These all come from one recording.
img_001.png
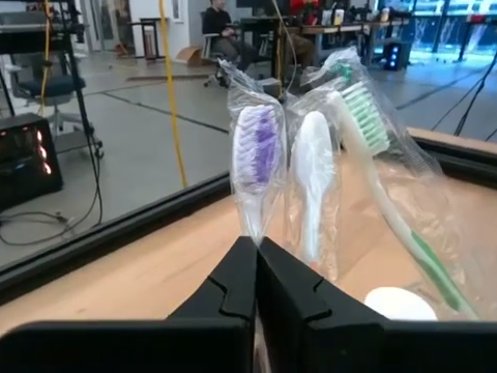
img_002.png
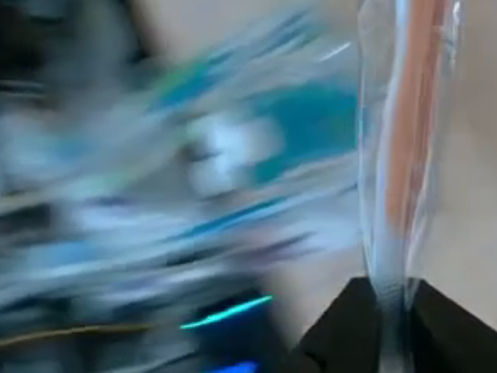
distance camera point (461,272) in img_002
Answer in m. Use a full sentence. From where the picture was taken, point (461,272) in img_002 is about 0.28m away.
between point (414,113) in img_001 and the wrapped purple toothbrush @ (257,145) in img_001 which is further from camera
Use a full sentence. Between point (414,113) in img_001 and the wrapped purple toothbrush @ (257,145) in img_001, the greater distance from the camera belongs to point (414,113) in img_001.
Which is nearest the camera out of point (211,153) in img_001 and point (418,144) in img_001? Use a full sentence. Between point (211,153) in img_001 and point (418,144) in img_001, the one closer to the camera is point (418,144) in img_001.
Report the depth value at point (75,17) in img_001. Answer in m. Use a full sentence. Looking through the camera, point (75,17) in img_001 is about 2.25m away.
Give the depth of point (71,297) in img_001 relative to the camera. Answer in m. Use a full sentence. Point (71,297) in img_001 sits 0.23m from the camera.
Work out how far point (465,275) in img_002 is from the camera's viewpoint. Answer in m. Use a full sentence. Along the camera's viewing axis, point (465,275) in img_002 is 0.28m out.
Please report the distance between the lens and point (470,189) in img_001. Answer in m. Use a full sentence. Measured from the camera, point (470,189) in img_001 is 0.40m away.
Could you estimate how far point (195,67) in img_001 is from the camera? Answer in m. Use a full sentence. From where the picture was taken, point (195,67) in img_001 is about 5.78m away.
